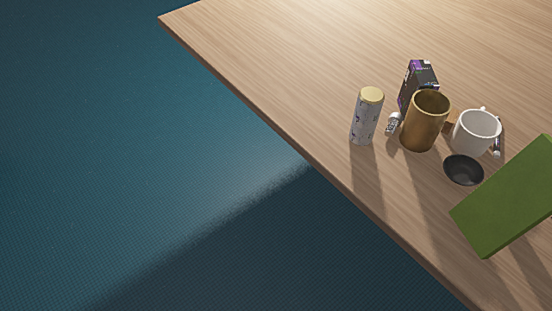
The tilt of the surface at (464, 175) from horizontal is 0 degrees.
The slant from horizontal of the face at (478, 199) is 63 degrees.
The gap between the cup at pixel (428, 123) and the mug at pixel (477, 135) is 3 centimeters.
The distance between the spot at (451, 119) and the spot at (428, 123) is 12 centimeters.
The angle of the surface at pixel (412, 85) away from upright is 0 degrees.
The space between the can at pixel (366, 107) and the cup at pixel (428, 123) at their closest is 6 centimeters.
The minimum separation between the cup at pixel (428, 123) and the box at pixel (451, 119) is 3 centimeters.
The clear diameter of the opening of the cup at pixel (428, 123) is 7 centimeters.
